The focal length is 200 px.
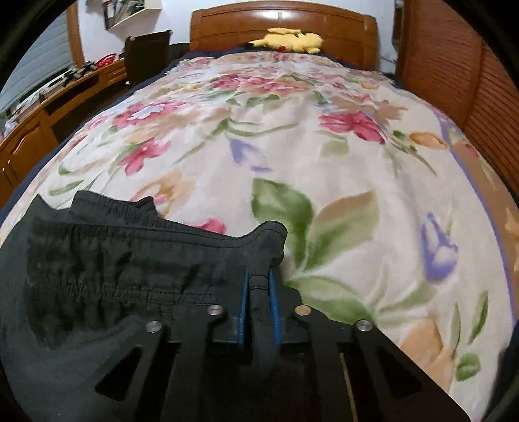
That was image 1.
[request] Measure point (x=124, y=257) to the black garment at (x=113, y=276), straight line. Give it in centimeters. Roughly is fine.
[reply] 2 centimetres
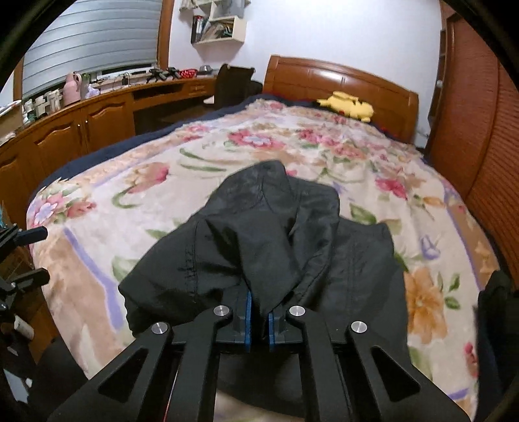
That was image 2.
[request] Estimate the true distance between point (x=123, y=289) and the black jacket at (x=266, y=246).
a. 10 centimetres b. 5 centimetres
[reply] a
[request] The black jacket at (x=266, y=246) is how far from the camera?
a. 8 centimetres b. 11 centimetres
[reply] b
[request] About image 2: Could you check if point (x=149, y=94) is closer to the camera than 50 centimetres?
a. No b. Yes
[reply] a
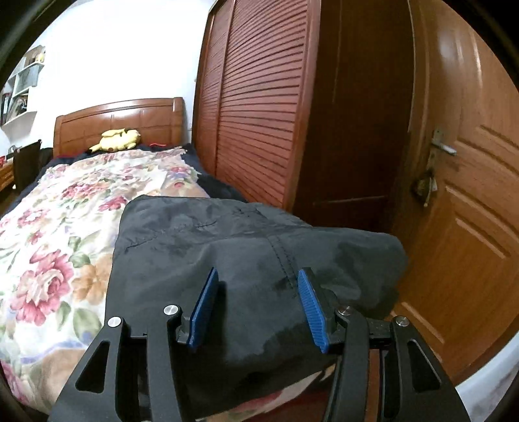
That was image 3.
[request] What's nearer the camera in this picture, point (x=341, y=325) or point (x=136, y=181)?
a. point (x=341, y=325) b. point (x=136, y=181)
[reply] a
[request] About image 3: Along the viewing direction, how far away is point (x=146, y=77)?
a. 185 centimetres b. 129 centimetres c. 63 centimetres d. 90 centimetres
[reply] b
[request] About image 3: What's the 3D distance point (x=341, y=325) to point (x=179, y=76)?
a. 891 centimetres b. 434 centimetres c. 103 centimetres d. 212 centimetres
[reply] d
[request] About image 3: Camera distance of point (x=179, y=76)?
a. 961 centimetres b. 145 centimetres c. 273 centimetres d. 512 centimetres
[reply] b
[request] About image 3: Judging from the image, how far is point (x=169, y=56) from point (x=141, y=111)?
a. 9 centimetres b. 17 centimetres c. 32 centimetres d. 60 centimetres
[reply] d
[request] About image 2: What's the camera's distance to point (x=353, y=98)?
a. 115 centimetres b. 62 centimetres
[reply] a
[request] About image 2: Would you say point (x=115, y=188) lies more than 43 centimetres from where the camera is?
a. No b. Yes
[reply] a
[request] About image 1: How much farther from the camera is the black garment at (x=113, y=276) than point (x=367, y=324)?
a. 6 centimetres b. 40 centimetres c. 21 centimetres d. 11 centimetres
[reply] a
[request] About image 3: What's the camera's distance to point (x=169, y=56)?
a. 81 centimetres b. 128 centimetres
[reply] b
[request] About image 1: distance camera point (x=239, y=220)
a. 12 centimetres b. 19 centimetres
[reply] b
